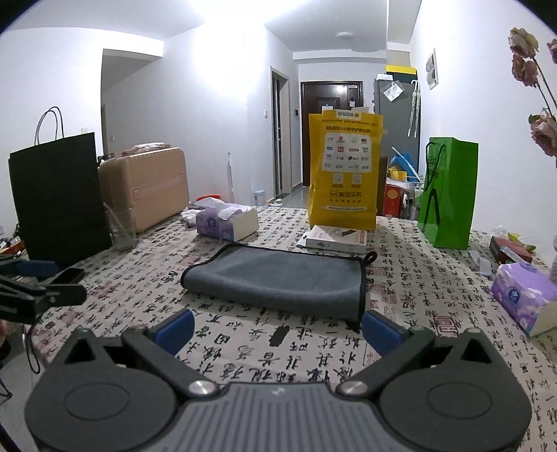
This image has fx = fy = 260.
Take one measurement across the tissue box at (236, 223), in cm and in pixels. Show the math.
True size ≈ 16.1 cm
Endpoints: (196, 223), (258, 223)
Size in the image = 258 − 196 = 62 px
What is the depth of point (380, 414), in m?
0.045
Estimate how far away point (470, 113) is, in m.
1.014
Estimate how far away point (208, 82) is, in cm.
262.5
